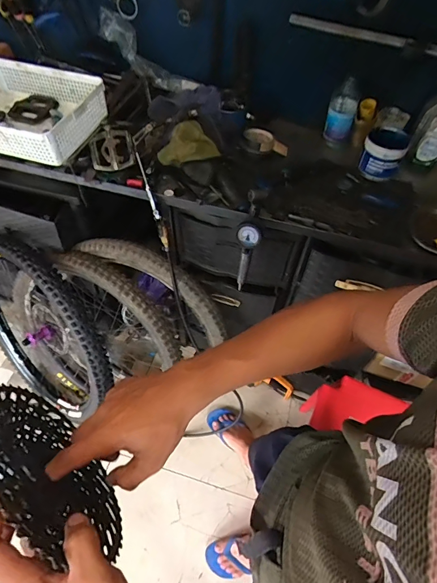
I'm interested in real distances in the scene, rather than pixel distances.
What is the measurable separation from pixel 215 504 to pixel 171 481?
17.0 centimetres

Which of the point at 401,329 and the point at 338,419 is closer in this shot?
the point at 401,329

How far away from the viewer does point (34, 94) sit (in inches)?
37.92

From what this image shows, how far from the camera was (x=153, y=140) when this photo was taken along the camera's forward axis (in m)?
0.899

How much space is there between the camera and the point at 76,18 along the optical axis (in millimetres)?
951

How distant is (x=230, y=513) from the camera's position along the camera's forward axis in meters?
1.234

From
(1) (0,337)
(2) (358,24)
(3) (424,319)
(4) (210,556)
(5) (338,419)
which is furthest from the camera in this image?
(1) (0,337)

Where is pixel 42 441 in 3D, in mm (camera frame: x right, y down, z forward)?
(-185, 158, 383)

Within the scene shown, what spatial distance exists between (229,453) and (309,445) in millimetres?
839

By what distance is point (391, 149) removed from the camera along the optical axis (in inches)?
34.14

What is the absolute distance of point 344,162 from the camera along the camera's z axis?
1013 mm

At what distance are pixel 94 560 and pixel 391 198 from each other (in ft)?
2.923

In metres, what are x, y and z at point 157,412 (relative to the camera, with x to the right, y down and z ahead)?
(-0.060, 0.119, 0.357)

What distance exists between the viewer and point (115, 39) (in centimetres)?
95.6

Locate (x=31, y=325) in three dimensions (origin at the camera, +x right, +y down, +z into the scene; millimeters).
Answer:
(-668, 120, 1303)

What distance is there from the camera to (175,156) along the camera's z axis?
88.8 centimetres

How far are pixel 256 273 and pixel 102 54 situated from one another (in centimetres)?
74.6

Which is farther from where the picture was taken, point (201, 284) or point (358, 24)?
point (201, 284)

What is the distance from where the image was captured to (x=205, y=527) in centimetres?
121.7

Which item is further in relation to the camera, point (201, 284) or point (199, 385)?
point (201, 284)

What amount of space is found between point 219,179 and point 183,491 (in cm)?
105.1

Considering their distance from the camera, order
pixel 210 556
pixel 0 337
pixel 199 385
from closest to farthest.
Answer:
pixel 199 385
pixel 210 556
pixel 0 337

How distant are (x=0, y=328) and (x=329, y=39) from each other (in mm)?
1443
